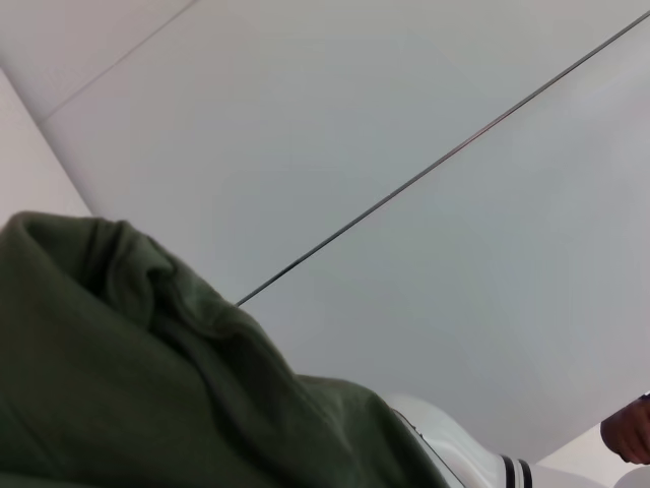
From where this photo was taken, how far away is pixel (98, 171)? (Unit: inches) Somewhere near 33.7 inches.
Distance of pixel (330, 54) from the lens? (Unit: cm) Roughly 80.4 centimetres.
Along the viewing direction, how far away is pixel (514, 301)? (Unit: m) Maybe 0.769 metres.
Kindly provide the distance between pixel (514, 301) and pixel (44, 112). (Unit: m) Looks like 0.684 metres.
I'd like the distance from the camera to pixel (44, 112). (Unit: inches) Somewhere near 34.4 inches.
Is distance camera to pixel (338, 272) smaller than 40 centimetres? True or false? false
